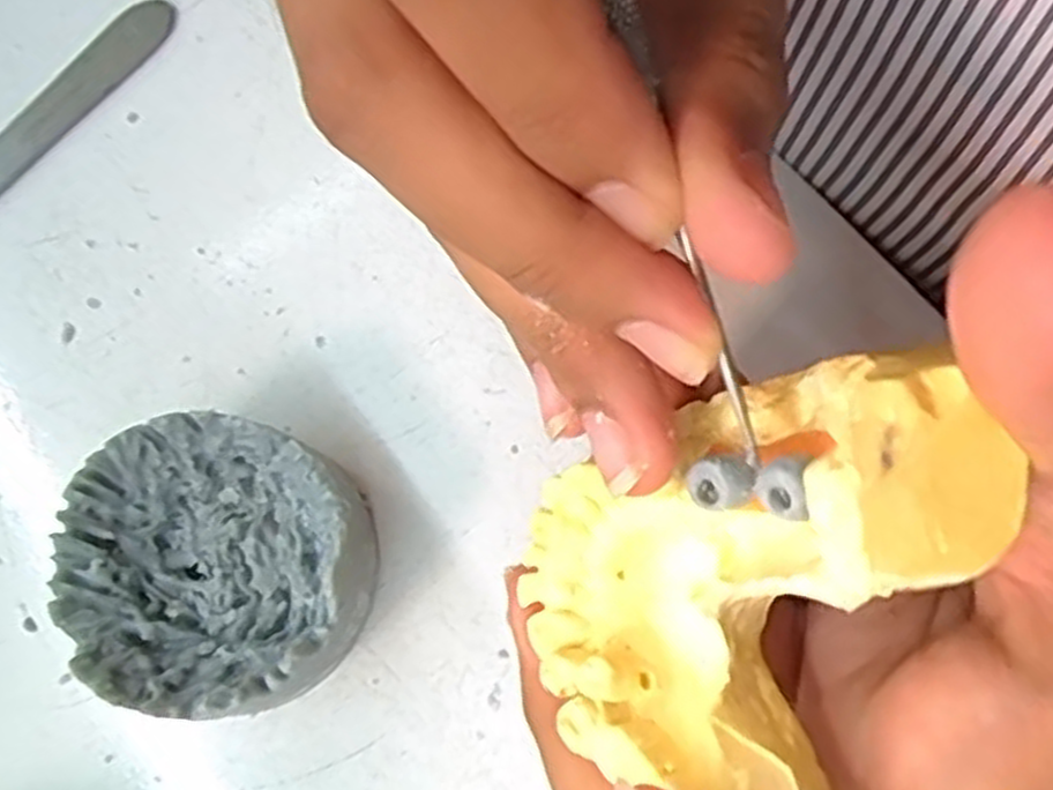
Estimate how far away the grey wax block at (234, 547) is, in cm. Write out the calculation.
Opposite edges: (52, 561), (378, 561)
Physical span ≈ 5.9 cm
Span in pixels = 378 − 52 = 326 px
Focal length ≈ 920 px
Depth = focal length × physical span / span in pixels = 920 × 5.9 / 326 = 16.7 cm
